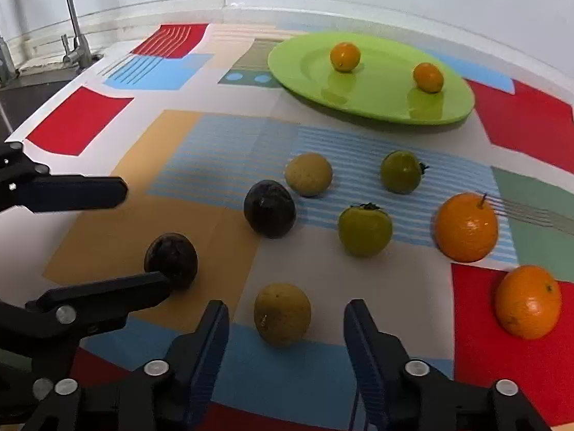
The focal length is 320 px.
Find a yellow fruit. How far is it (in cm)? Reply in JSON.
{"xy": [282, 314], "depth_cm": 12.5}
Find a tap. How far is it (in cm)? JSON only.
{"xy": [73, 20], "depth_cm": 32.4}
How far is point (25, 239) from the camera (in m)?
0.168
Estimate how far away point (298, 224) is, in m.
0.183
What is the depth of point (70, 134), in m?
0.241
